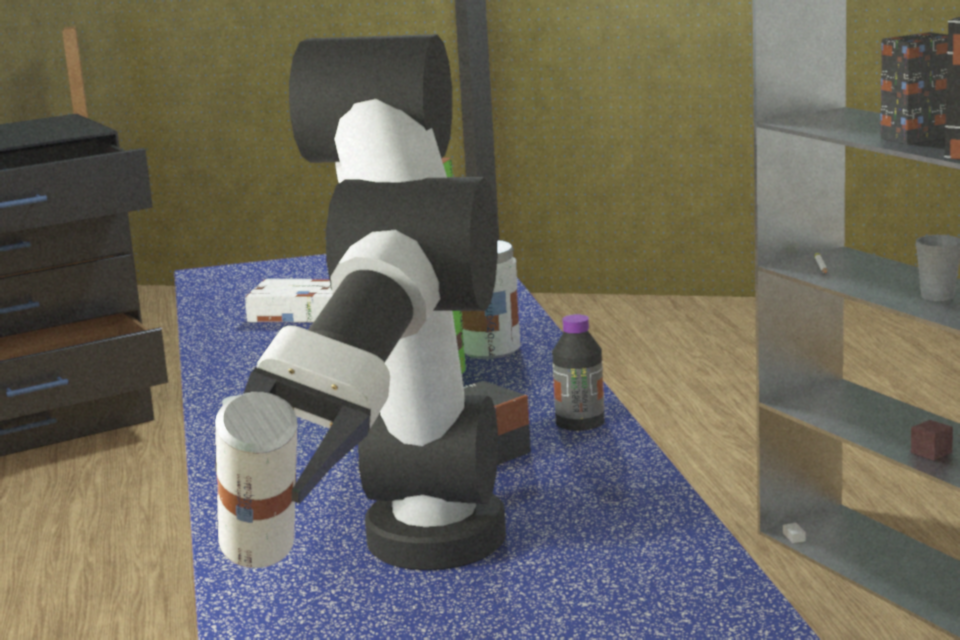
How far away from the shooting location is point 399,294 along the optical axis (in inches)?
48.00

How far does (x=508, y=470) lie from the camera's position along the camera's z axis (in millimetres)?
1773

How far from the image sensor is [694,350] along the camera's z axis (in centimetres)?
403.5

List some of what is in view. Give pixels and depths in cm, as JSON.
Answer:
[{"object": "bottle", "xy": [578, 377], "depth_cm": 185.3}]

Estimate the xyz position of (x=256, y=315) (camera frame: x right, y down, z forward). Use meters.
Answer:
(-0.328, -0.007, 2.360)

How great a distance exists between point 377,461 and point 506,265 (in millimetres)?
620

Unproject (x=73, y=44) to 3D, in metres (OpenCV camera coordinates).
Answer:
(-1.136, -0.770, 4.499)

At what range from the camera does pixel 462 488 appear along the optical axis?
153.3cm

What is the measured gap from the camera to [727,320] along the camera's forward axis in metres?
4.251

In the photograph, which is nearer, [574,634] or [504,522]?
[574,634]

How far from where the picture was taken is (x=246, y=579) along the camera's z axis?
1554 mm

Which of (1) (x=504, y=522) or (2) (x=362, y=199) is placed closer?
(2) (x=362, y=199)

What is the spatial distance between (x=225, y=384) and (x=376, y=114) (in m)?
0.863

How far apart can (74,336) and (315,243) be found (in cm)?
108.3

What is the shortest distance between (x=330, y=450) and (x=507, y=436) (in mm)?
680

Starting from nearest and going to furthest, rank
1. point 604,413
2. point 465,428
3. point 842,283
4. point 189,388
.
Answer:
1. point 465,428
2. point 604,413
3. point 189,388
4. point 842,283

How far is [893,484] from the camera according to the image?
3.186 metres

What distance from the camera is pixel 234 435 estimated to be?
1048 millimetres
